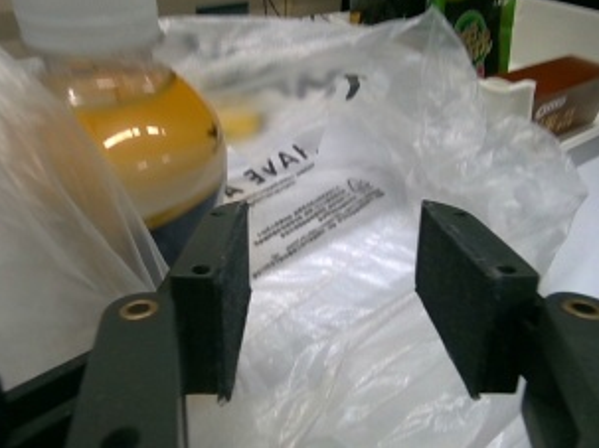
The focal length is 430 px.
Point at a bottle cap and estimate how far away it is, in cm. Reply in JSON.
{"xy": [85, 14], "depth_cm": 9.3}
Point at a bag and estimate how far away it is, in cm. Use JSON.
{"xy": [350, 344], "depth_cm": 21.0}
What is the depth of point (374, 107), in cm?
27.4
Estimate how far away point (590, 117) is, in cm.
40.3
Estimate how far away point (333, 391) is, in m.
0.191
